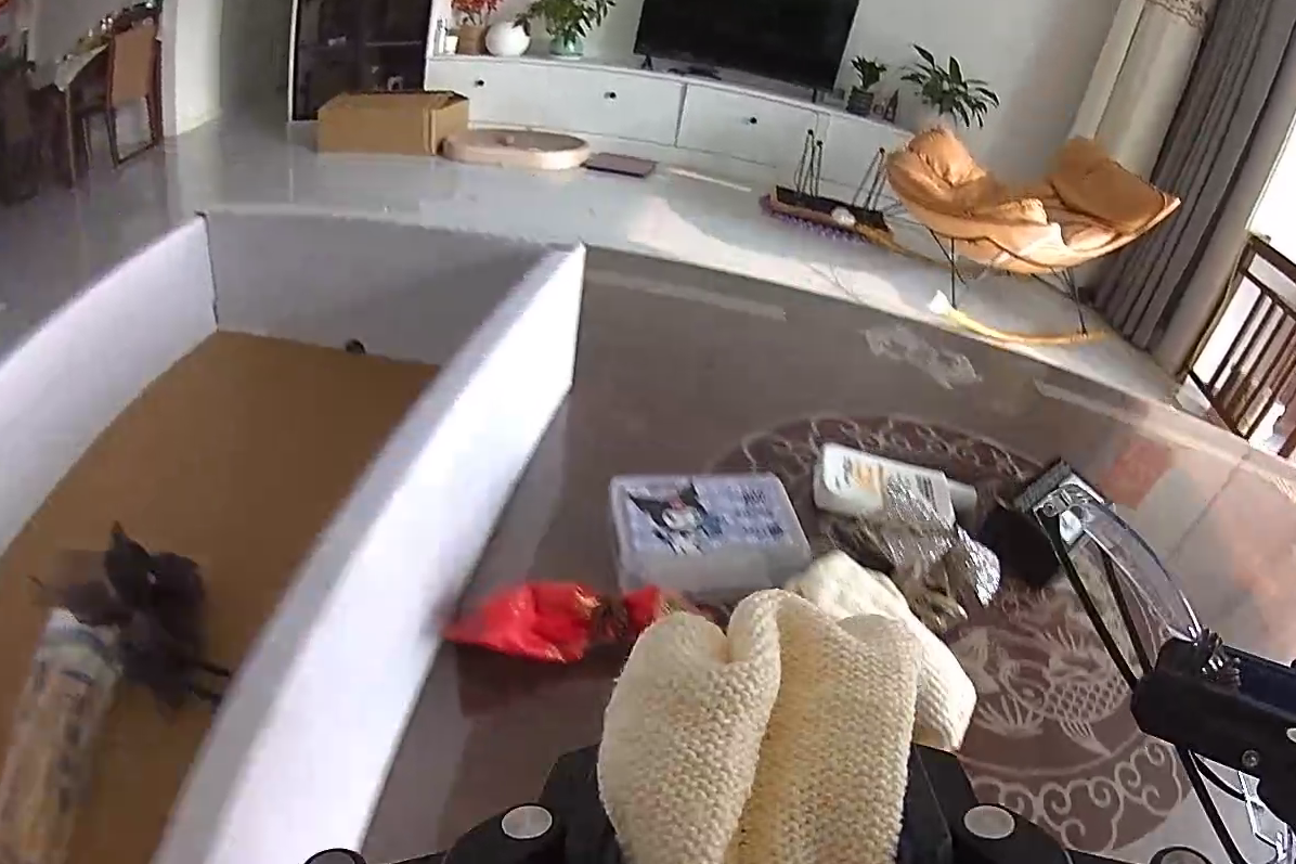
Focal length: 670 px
Would a person carrying the silver foil packet seen at [934, 553] over to the cartoon-printed box seen at [708, 529] have to move it toward the right or the left side of the photo? left
Does the silver foil packet seen at [934, 553] lie closer to the camera than the cream knitted glove seen at [767, 729], or farther from it? farther
Relative to the camera, is the cream knitted glove seen at [767, 729] closer or farther than the cartoon-printed box seen at [708, 529]? closer
The red packet seen at [536, 621] is staying where it is; to get the cream knitted glove seen at [767, 729] there, must it go farther from the camera or closer to it? farther
In terms of the image's left and right, which way does the red packet seen at [536, 621] go to reach the silver foil packet seen at [934, 553]? right
